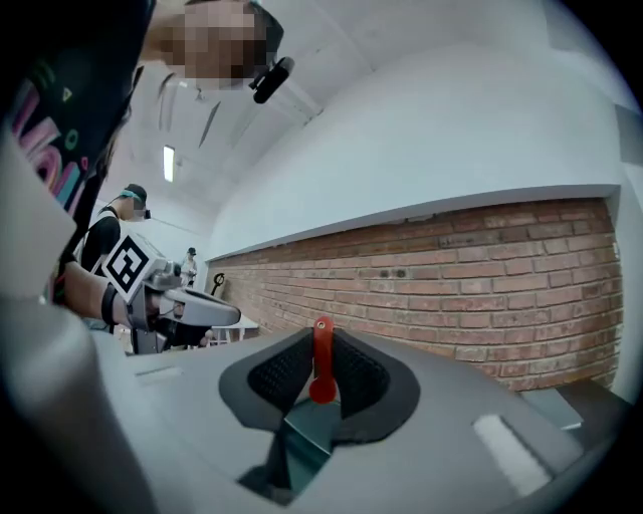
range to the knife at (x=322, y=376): 0.096 m.
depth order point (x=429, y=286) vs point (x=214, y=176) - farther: Point (x=214, y=176).
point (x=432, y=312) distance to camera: 0.451 m.
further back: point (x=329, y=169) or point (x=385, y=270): Point (x=329, y=169).
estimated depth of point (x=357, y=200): 0.628 m.
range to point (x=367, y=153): 0.652 m.
